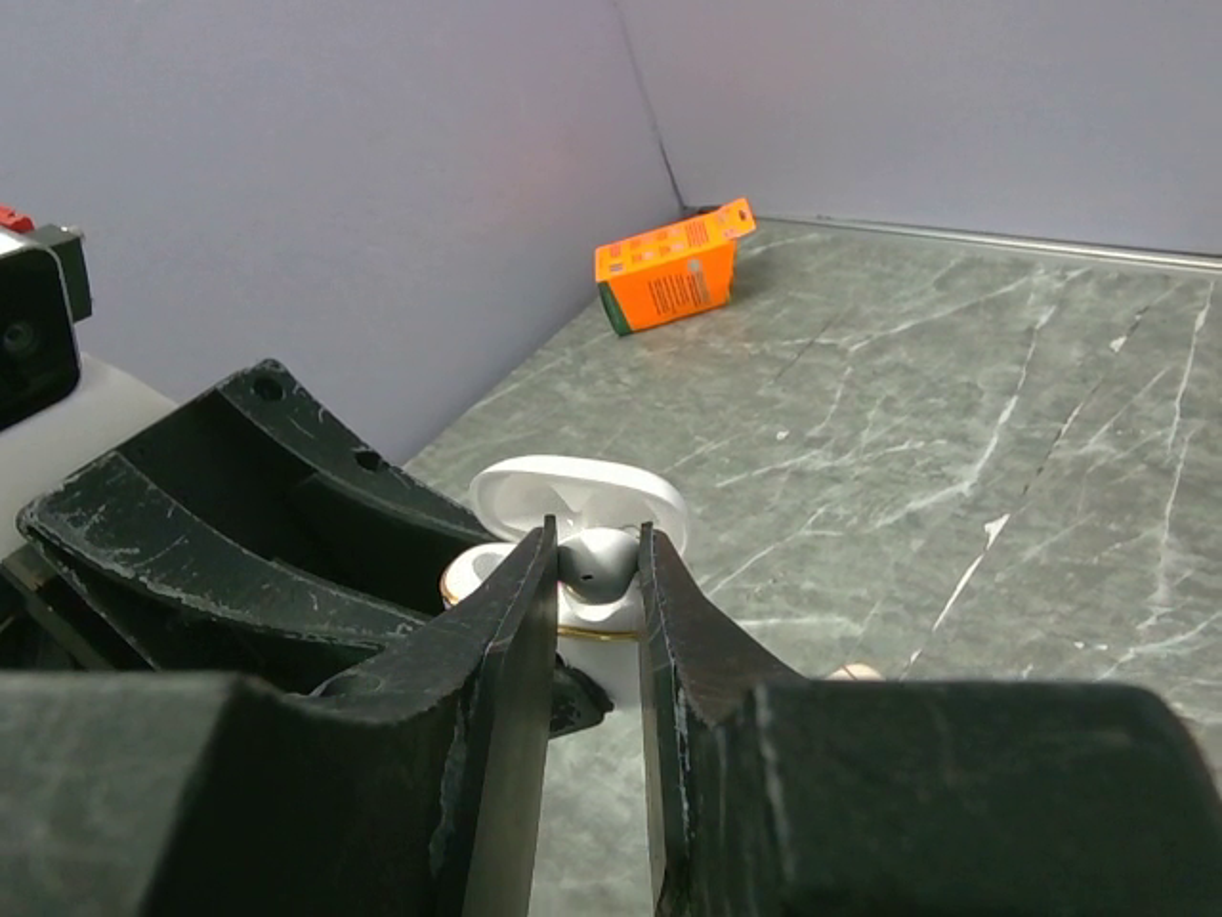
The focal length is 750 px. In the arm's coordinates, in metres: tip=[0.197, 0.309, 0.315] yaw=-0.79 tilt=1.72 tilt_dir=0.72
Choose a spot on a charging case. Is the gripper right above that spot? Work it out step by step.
Charging case: at (583, 491)
Spot straight below the gripper: (604, 557)
Error right in the picture ≈ -0.004 m
Error up in the picture ≈ 0.018 m
Picture right, in the arm's axes = (cos(yaw), sin(yaw)) = (cos(-0.79), sin(-0.79)) = (0.704, -0.710)
Picture up, in the arm's axes = (-sin(yaw), cos(yaw)) = (0.710, 0.704)
Move = error right × picture right + error up × picture up = -0.004 × (0.704, -0.710) + 0.018 × (0.710, 0.704) = (0.010, 0.016) m
Goal = tip + move = (0.197, 0.309) + (0.010, 0.016) = (0.207, 0.325) m
Length of the move = √(0.010² + 0.016²) = 0.019 m
Lined up (within 0.02 m)? 0.019 < 0.02, so yes
